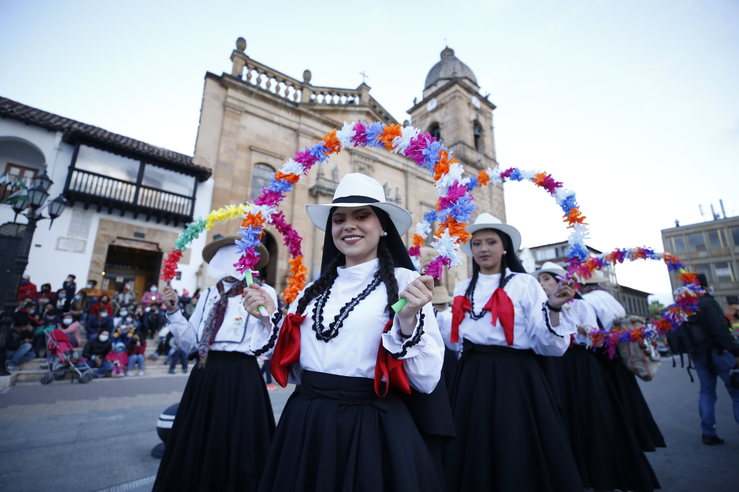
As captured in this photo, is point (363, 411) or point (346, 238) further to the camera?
point (346, 238)

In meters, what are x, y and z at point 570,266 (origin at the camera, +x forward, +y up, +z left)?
(2.83, -0.17, -1.67)

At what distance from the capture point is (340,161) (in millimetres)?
18547

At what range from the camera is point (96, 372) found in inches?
328

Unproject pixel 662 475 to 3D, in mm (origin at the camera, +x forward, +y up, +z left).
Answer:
(3709, -2491, -3177)

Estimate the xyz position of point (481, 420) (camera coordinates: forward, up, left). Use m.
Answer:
(2.57, -1.32, -0.84)

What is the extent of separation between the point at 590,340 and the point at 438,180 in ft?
10.6

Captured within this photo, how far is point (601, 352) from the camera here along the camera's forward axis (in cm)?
421

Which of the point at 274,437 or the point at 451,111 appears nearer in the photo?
the point at 274,437

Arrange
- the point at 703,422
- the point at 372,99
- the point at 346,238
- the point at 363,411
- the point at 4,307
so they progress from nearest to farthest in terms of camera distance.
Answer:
the point at 363,411
the point at 346,238
the point at 703,422
the point at 4,307
the point at 372,99

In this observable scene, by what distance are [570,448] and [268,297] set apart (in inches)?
92.6

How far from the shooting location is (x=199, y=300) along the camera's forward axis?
3.59 metres

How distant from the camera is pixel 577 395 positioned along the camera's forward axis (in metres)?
3.80

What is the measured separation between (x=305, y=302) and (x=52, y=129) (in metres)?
15.3

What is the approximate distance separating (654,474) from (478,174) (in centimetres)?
331

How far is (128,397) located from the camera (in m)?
6.53

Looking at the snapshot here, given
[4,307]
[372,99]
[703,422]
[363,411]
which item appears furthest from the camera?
[372,99]

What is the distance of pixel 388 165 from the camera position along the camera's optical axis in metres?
20.6

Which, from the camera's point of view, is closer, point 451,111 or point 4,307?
point 4,307

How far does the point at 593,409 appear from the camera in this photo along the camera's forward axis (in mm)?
3600

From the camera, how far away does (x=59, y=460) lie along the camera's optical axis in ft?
12.1

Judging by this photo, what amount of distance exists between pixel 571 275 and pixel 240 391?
2882 mm

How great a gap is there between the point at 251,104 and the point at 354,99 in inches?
254
